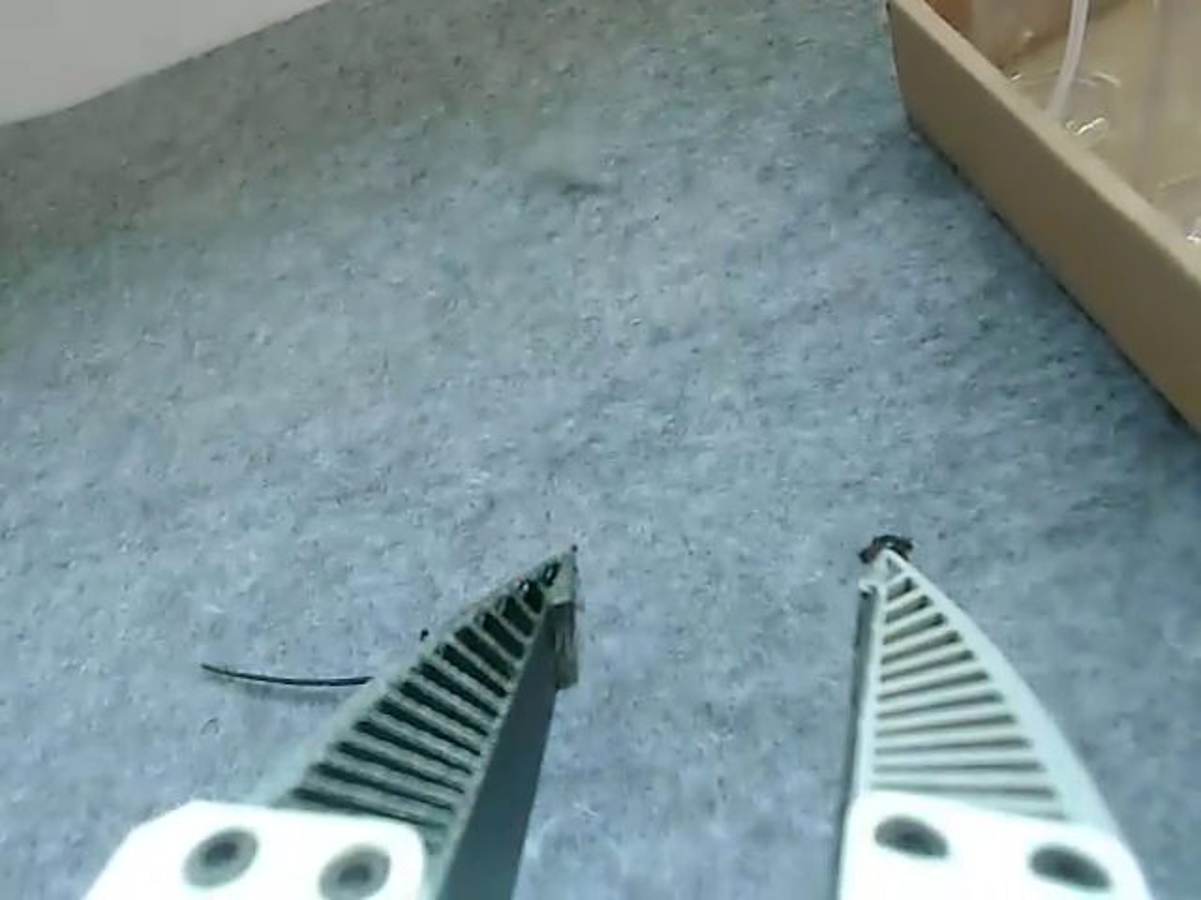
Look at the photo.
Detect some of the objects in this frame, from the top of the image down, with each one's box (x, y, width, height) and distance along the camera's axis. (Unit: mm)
1. brown cardboard box: [888, 0, 313, 429], 171 mm
2. white tube: [1047, 0, 41, 122], 241 mm
3. clear plastic cup: [1135, 0, 66, 246], 213 mm
4. clear plastic cup: [1011, 69, 109, 81], 232 mm

